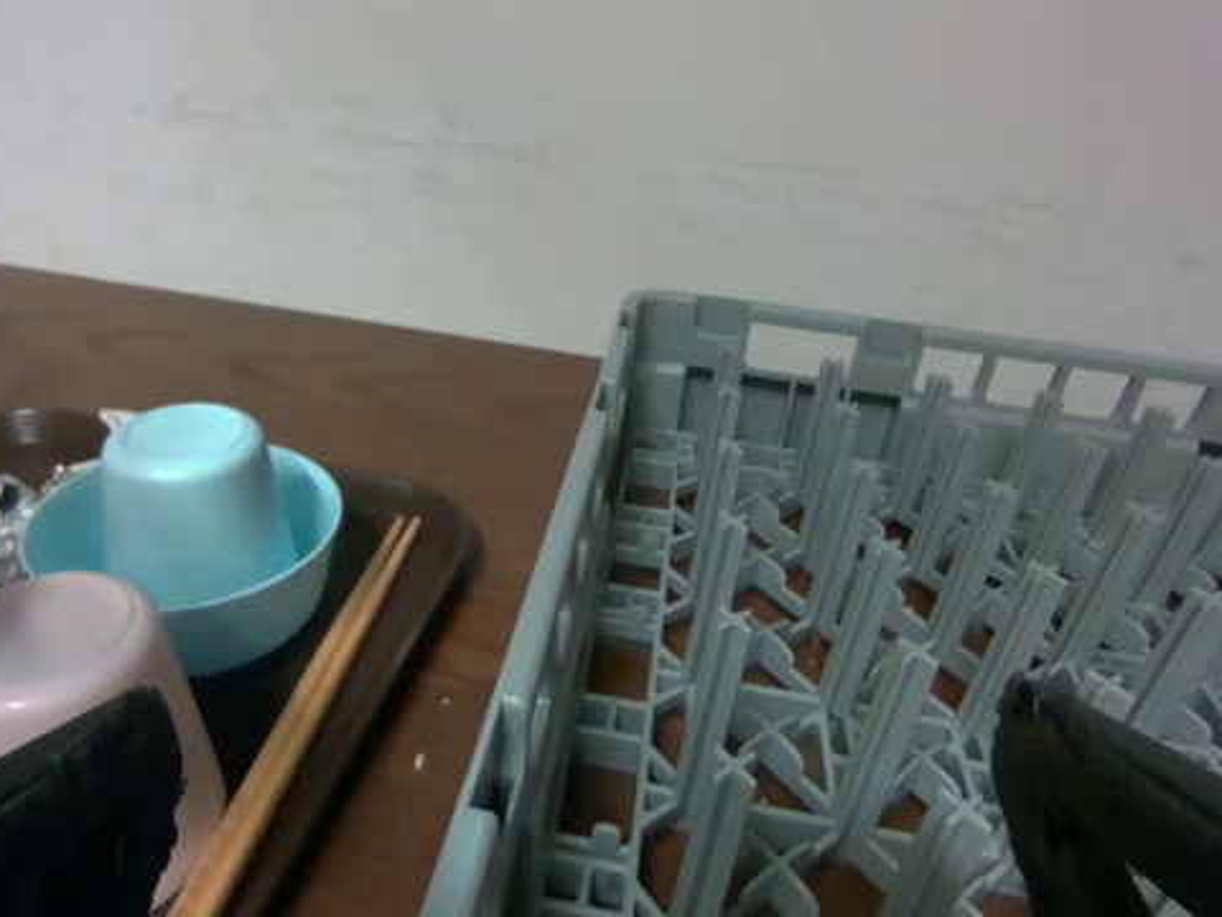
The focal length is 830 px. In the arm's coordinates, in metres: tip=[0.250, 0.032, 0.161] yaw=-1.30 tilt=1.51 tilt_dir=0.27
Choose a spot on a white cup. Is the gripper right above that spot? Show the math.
White cup: at (54, 689)
Going straight down, the gripper lands: below the picture
Error right in the picture ≈ -0.125 m
Error up in the picture ≈ 0.085 m
Picture right, in the arm's axes = (cos(yaw), sin(yaw)) = (cos(-1.30), sin(-1.30)) = (0.267, -0.964)
Picture up, in the arm's axes = (-sin(yaw), cos(yaw)) = (0.964, 0.267)
Move = error right × picture right + error up × picture up = -0.125 × (0.267, -0.964) + 0.085 × (0.964, 0.267) = (0.049, 0.143) m
Target = tip + move = (0.250, 0.032) + (0.049, 0.143) = (0.299, 0.175) m
Distance to move = √(0.049² + 0.143²) = 0.151 m
Lined up (within 0.02 m)? 0.151 ≥ 0.02, so no
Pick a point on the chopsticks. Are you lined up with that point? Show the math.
Chopsticks: at (334, 673)
Going straight down, the gripper lands: below the picture
Error right in the picture ≈ -0.082 m
Error up in the picture ≈ 0.170 m
Picture right, in the arm's axes = (cos(yaw), sin(yaw)) = (cos(-1.30), sin(-1.30)) = (0.267, -0.964)
Picture up, in the arm's axes = (-sin(yaw), cos(yaw)) = (0.964, 0.267)
Move = error right × picture right + error up × picture up = -0.082 × (0.267, -0.964) + 0.170 × (0.964, 0.267) = (0.142, 0.124) m
Target = tip + move = (0.250, 0.032) + (0.142, 0.124) = (0.392, 0.156) m
Distance to move = √(0.142² + 0.124²) = 0.189 m
Lined up (within 0.02 m)? 0.189 ≥ 0.02, so no
